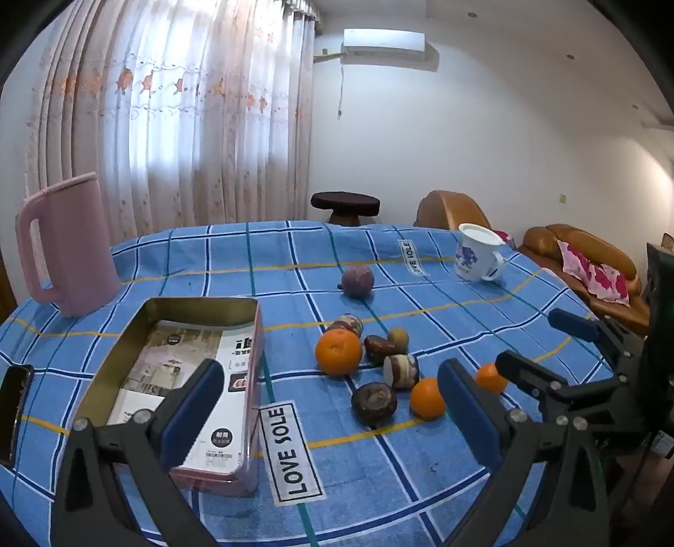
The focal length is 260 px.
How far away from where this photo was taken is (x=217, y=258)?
0.424m

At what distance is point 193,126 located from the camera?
3.333ft

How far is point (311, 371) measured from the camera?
252mm

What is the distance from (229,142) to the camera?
1285mm

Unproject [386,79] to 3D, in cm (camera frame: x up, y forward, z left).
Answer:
(206.2, 188.2, -56.3)

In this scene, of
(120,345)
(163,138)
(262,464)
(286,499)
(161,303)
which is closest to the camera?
(286,499)

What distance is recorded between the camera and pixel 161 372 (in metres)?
0.219

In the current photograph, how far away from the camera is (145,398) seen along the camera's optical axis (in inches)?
7.25

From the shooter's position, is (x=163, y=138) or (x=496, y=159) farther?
(x=496, y=159)

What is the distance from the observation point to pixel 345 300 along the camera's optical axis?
14.78 inches

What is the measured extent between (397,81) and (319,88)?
0.801 m

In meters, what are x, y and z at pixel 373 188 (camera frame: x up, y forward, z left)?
(1.014, 2.454, -0.446)

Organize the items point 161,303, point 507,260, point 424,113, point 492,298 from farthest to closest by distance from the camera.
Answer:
point 424,113 → point 507,260 → point 492,298 → point 161,303

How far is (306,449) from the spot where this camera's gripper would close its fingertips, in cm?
10.3

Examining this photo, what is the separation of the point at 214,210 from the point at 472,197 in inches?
92.96

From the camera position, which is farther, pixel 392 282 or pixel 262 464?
pixel 392 282

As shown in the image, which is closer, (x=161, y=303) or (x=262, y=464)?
(x=262, y=464)

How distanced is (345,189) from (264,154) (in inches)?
40.60

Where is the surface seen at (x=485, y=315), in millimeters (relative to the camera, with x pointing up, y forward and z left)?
(-44, 355, -247)

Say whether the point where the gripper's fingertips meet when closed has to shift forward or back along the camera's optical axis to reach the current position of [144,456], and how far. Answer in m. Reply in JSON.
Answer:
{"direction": "back", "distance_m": 0.086}

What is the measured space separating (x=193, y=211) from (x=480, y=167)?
255.5 centimetres

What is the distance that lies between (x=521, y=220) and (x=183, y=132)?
3.062 m

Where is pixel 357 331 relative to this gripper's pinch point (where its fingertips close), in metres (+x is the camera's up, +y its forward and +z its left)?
(-0.013, 0.147, -0.031)

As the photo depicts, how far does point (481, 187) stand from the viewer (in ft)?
7.092

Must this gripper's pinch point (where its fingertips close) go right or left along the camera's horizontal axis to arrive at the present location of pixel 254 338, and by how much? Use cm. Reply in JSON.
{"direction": "left", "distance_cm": 6.7}

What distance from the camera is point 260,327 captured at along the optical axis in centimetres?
25.7

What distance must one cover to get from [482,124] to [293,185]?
6.648 feet
